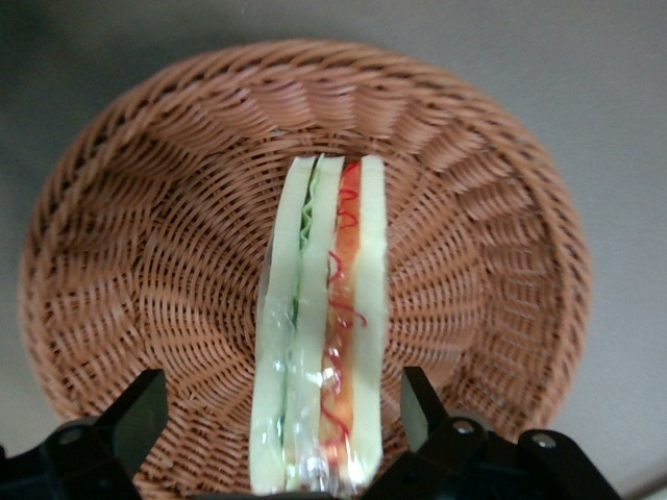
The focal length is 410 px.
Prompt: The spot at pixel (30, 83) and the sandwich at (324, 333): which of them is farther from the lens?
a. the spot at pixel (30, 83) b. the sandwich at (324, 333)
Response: a

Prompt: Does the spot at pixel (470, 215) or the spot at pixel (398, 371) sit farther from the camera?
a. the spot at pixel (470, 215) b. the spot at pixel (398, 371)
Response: b

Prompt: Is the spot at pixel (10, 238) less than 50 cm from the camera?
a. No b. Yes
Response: b

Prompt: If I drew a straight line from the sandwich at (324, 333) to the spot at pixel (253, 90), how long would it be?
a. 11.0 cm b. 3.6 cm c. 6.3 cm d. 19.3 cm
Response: a

